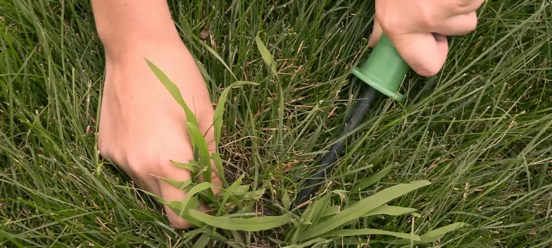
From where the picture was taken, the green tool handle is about 510 millimetres away.
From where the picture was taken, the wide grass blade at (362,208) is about 464 millimetres away.
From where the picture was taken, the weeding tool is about 518 millimetres away.
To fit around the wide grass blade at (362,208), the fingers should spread 10 millimetres.
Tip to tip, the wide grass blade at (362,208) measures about 105 millimetres.
